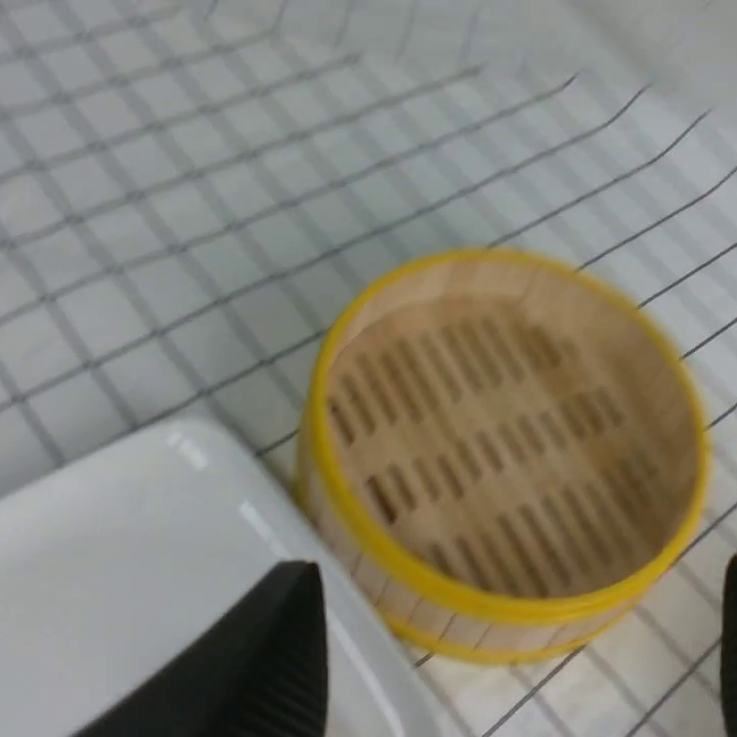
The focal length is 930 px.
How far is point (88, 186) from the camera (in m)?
0.584
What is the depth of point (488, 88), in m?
0.736
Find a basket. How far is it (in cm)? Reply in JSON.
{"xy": [504, 459], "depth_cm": 51.9}
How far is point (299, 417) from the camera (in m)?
0.530
